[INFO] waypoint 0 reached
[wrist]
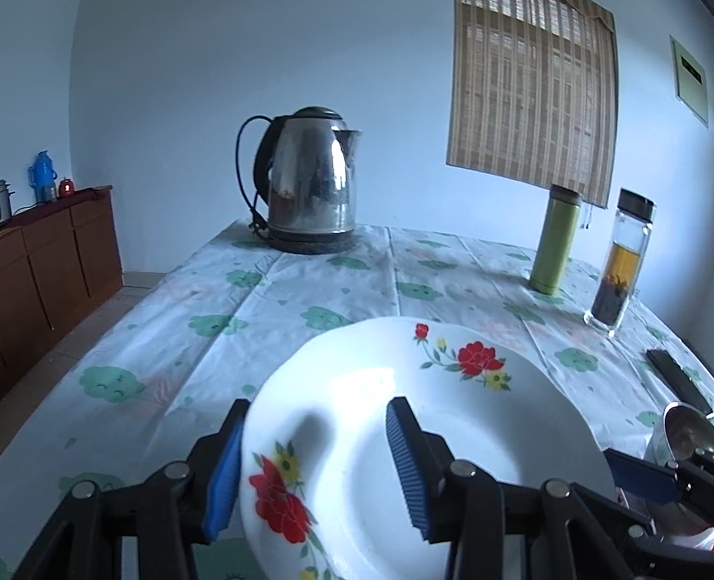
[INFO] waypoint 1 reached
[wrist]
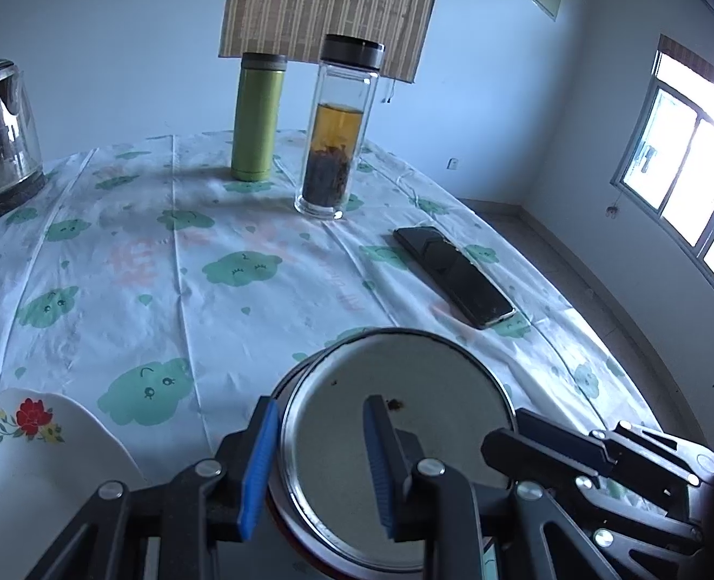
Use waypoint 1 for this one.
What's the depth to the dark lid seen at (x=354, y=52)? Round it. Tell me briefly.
0.27 meters from the camera.
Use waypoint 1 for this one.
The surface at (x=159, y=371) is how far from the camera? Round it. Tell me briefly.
0.19 meters.
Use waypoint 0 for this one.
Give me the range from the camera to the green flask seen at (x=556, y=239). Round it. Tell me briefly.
It's 0.48 meters away.
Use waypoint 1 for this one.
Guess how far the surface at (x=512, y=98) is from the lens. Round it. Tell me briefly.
Its depth is about 2.18 meters.
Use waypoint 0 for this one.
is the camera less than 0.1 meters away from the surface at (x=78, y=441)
No.
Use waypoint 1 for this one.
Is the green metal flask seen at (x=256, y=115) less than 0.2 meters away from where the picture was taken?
No.
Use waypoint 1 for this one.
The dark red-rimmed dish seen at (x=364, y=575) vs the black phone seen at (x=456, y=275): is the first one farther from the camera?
No.
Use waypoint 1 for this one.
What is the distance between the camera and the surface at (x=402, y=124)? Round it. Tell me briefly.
That's 2.00 meters.
